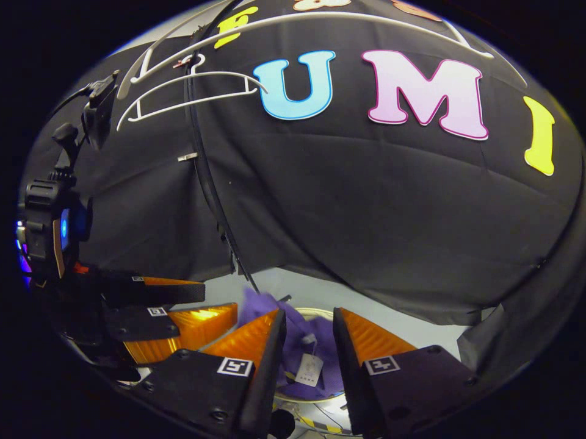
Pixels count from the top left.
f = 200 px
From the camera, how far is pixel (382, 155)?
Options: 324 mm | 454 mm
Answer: 454 mm
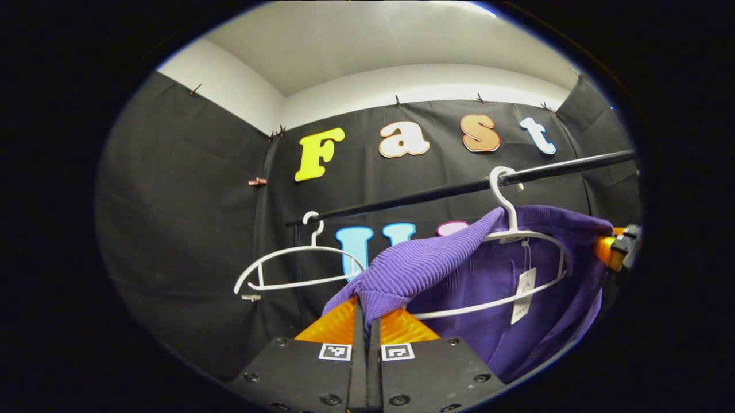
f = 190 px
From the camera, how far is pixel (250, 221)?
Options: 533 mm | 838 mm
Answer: 838 mm
